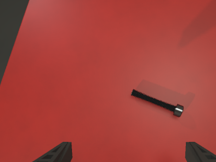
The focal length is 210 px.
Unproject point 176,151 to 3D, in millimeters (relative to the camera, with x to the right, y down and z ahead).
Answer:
(69, 70, 207)

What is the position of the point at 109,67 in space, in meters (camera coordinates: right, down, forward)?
(0.001, -0.015, 0.237)

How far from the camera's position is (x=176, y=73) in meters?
0.223

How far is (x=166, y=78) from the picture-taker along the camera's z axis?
224 millimetres

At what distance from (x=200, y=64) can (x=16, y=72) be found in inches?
8.26

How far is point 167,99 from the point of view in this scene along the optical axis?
0.219 m

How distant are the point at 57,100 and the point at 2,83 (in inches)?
2.78

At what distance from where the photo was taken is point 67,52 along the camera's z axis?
250 millimetres

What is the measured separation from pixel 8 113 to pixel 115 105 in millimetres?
122

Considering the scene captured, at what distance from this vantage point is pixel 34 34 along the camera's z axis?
262 millimetres

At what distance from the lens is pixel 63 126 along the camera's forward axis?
0.232 metres

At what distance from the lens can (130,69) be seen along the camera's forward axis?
0.763 feet

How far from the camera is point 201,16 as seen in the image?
23.2cm

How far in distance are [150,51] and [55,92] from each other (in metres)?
0.116
